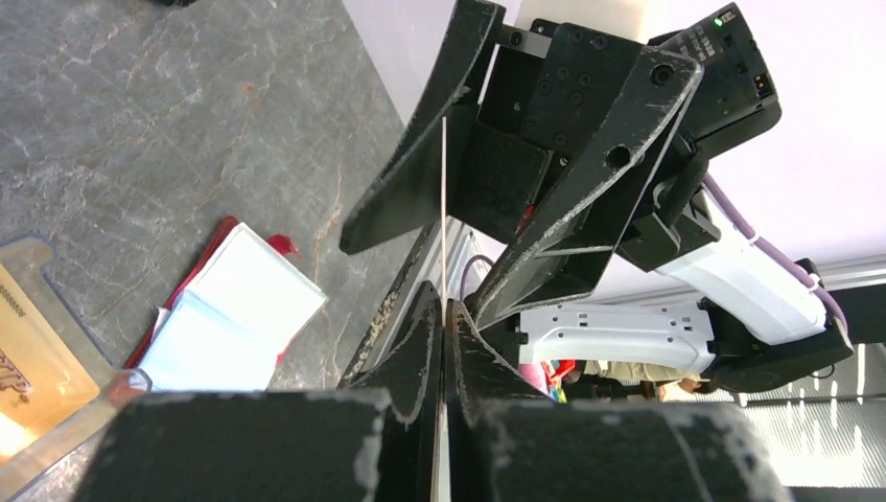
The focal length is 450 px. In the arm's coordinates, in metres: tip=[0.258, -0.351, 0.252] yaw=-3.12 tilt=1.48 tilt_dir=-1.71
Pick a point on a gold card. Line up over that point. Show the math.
Gold card: pixel (47, 386)
Going straight down, the gripper lands at: (444, 308)
Gap right in the picture ≈ -0.021 m
Gap up in the picture ≈ -0.005 m
Picture right, in the arm's axes = (cos(yaw), sin(yaw)) = (cos(-3.12), sin(-3.12)) = (-1.000, -0.022)
Picture up, in the arm's axes = (-sin(yaw), cos(yaw)) = (0.022, -1.000)
Move = gap right · picture right + gap up · picture up = -0.021 · (-1.000, -0.022) + (-0.005) · (0.022, -1.000) = (0.021, 0.005) m
New position = tip + move = (0.258, -0.351) + (0.021, 0.005) = (0.279, -0.346) m
Distance to move = √(0.021² + 0.005²) = 0.022 m
Lined up before moving (within 0.02 m)? 0.022 ≥ 0.02, so no
